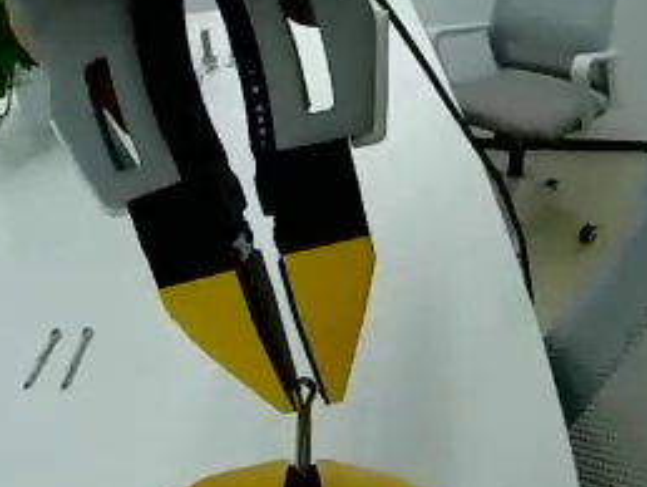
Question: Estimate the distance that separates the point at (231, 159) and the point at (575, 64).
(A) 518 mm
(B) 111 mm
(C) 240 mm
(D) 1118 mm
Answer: (D) 1118 mm

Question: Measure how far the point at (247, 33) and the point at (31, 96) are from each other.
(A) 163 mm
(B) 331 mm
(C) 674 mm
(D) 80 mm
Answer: (C) 674 mm

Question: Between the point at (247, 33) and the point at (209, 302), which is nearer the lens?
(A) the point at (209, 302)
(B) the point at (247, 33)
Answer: (B) the point at (247, 33)

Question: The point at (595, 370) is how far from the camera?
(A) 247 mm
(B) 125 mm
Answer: (A) 247 mm

